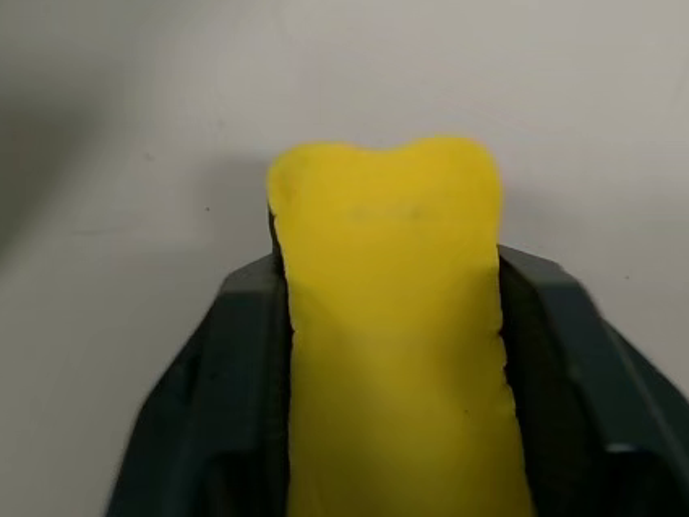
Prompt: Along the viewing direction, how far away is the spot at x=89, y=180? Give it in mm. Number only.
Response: 112

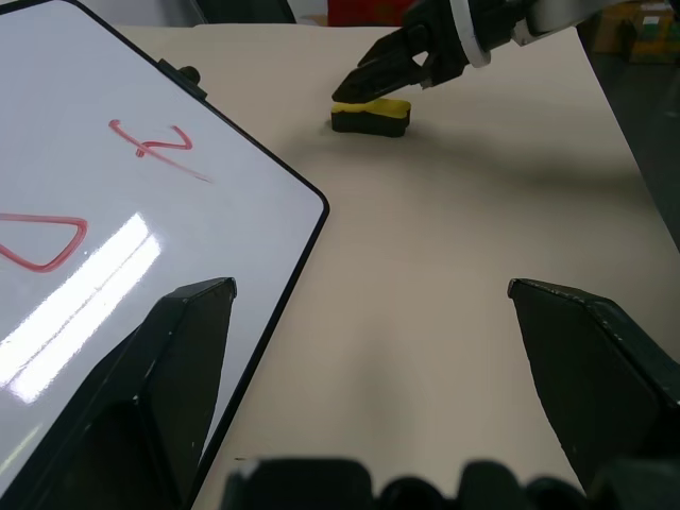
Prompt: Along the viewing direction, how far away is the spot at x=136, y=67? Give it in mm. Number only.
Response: 235

